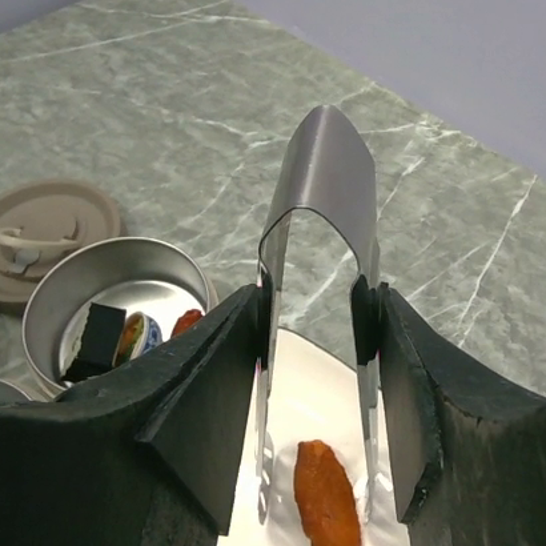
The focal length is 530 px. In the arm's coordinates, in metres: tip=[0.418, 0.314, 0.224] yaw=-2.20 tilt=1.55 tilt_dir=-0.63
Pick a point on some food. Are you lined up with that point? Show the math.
Food: pixel (320, 482)
Where the gripper would land if it went straight down: (307, 469)
Offset right in the picture ≈ 0.007 m
Offset up in the picture ≈ -0.006 m
Picture right, in the arm's axes = (cos(yaw), sin(yaw)) = (cos(-2.20), sin(-2.20)) = (-0.589, -0.808)
Picture up, in the arm's axes = (-sin(yaw), cos(yaw)) = (0.808, -0.589)
Move = offset right × picture right + offset up × picture up = 0.007 × (-0.589, -0.808) + (-0.006) × (0.808, -0.589) = (-0.009, -0.002) m
Target = tip + move = (0.418, 0.314) + (-0.009, -0.002) = (0.409, 0.312) m
Length of the move = √((-0.009)² + (-0.002)²) = 0.009 m
Lined up (within 0.02 m)? 0.009 < 0.02, so yes
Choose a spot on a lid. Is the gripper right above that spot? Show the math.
Lid: pixel (39, 223)
Where the gripper would land if it went straight down: (307, 469)
Offset right in the picture ≈ -0.212 m
Offset up in the picture ≈ 0.174 m
Picture right, in the arm's axes = (cos(yaw), sin(yaw)) = (cos(-2.20), sin(-2.20)) = (-0.589, -0.808)
Picture up, in the arm's axes = (-sin(yaw), cos(yaw)) = (0.808, -0.589)
Move = offset right × picture right + offset up × picture up = -0.212 × (-0.589, -0.808) + 0.174 × (0.808, -0.589) = (0.265, 0.069) m
Target = tip + move = (0.418, 0.314) + (0.265, 0.069) = (0.683, 0.383) m
Length of the move = √(0.265² + 0.069²) = 0.274 m
Lined up (within 0.02 m)? 0.274 ≥ 0.02, so no
